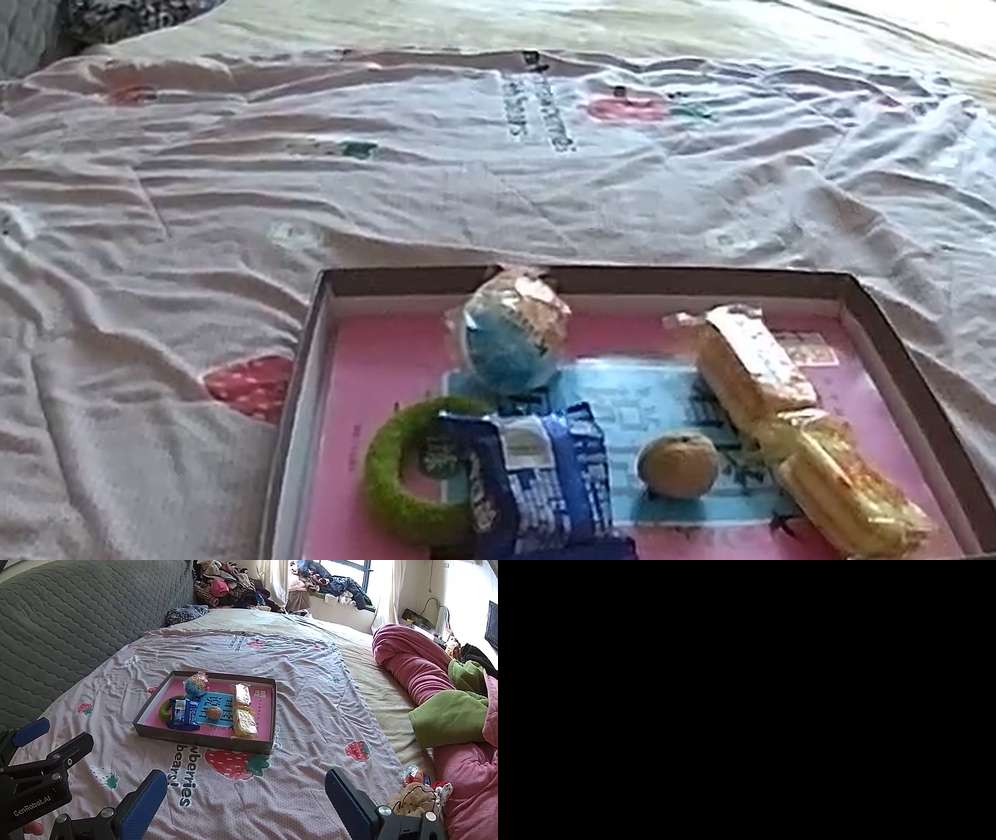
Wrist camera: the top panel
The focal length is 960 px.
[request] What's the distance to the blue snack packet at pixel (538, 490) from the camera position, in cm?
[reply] 37.2 centimeters
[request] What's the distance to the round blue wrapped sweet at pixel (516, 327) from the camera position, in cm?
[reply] 44.6 centimeters
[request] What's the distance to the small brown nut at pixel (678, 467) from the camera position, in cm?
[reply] 39.9 centimeters
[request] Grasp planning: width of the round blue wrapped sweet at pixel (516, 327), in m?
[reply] 0.064 meters
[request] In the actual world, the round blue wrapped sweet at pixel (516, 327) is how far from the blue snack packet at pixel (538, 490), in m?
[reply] 0.103 meters
